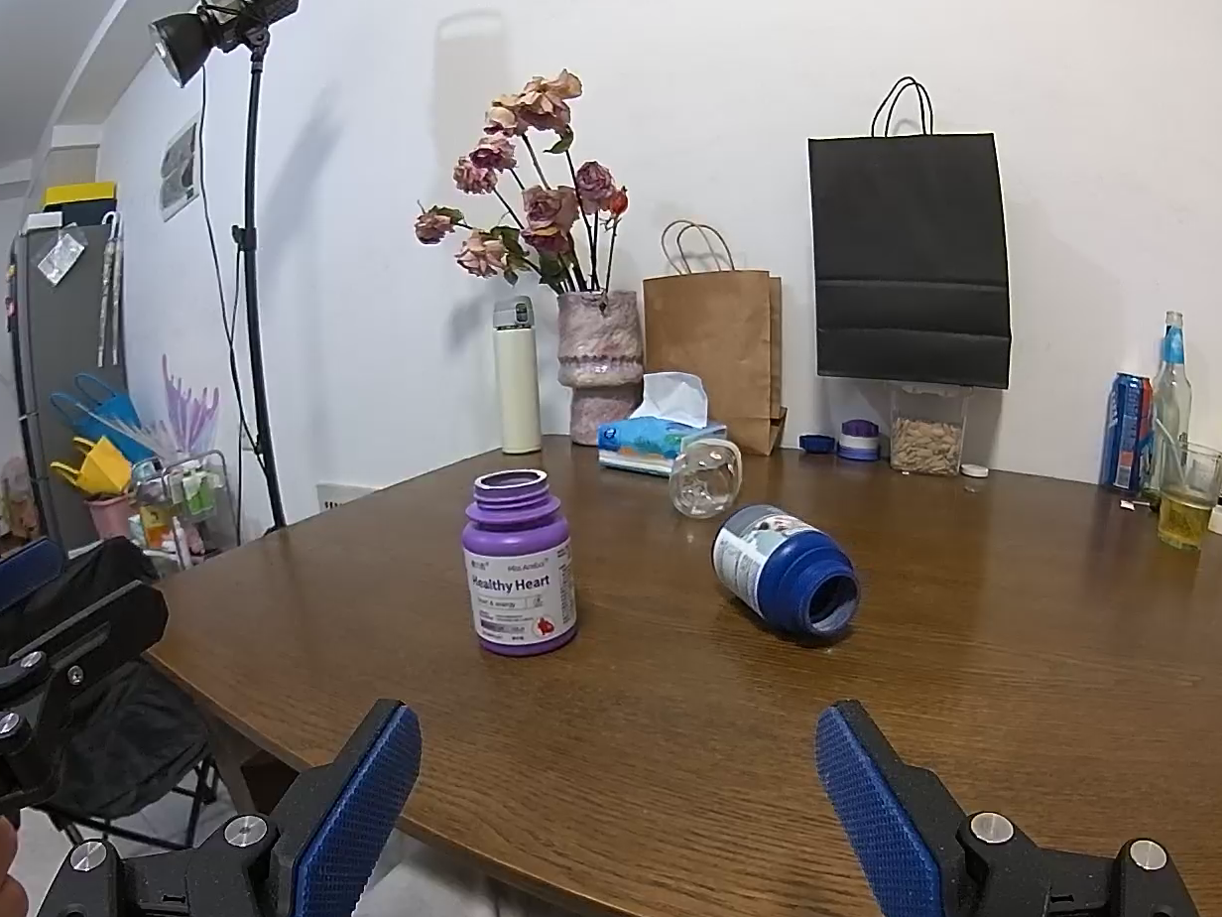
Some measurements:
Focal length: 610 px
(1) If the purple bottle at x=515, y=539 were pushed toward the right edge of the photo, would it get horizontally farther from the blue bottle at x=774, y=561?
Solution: no
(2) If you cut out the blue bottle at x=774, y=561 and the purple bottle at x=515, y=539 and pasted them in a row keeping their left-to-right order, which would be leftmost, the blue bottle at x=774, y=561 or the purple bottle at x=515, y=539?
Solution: the purple bottle
